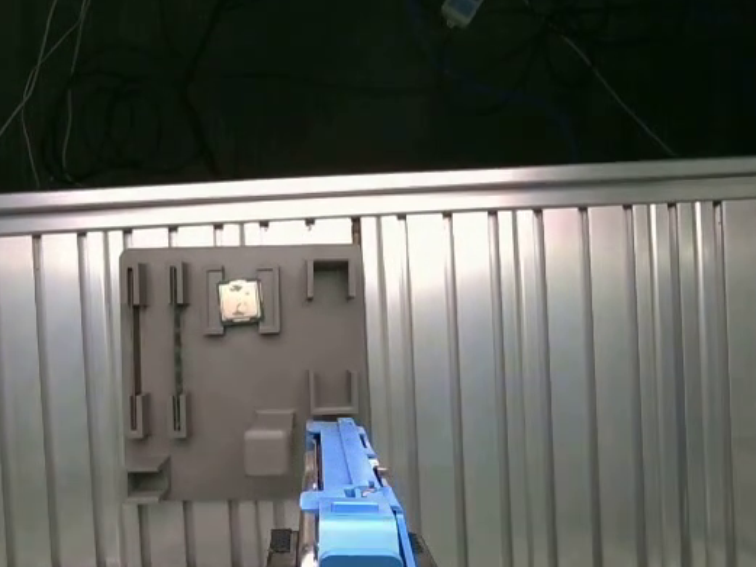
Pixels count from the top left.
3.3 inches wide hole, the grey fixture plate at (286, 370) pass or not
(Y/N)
N

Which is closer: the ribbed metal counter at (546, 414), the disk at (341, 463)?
the disk

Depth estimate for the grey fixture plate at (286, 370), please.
0.494 meters

